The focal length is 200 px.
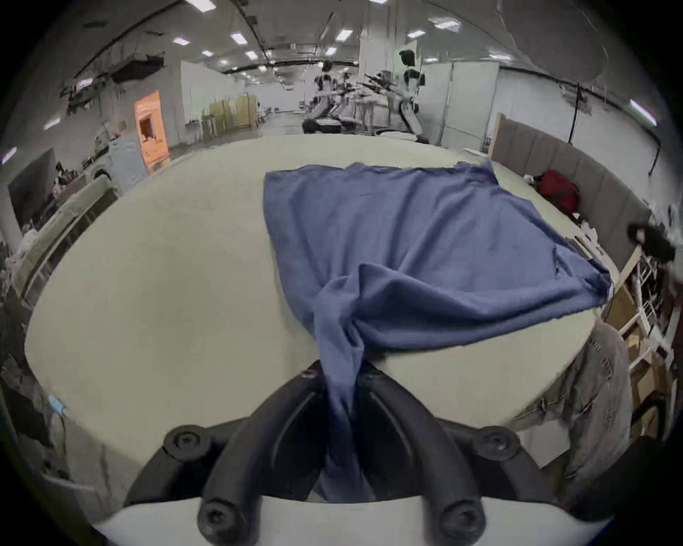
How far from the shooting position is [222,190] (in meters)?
0.327

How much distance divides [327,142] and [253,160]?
1.065 feet

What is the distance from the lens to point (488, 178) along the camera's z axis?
0.431 m

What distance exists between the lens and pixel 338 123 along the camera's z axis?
298.9 cm

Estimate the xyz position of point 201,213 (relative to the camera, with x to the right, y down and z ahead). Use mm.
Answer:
(-224, -96, 265)

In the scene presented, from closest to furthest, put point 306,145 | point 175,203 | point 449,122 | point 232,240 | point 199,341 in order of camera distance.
point 199,341 < point 232,240 < point 175,203 < point 306,145 < point 449,122

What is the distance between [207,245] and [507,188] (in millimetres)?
827

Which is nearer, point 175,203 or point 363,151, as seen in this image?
point 175,203

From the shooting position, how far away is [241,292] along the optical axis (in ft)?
0.549

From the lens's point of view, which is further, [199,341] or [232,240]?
[232,240]

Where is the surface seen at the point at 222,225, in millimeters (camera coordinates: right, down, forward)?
(-159, -64, 237)

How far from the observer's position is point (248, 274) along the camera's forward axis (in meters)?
0.181

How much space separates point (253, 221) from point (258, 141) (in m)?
0.773

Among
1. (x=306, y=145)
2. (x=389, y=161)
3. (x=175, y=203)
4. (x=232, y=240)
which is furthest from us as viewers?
(x=306, y=145)

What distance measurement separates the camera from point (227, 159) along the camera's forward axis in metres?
0.525

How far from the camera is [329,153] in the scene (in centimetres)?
52.4

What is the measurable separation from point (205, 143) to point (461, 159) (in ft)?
20.837

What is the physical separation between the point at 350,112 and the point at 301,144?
4.605 m

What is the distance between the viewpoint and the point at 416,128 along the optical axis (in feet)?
6.838

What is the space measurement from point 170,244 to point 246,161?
38.5 cm

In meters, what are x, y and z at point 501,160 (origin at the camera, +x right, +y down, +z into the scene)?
(1.061, -0.751, 0.926)

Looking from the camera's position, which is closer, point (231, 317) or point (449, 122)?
point (231, 317)

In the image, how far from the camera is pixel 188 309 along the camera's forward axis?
0.149 meters
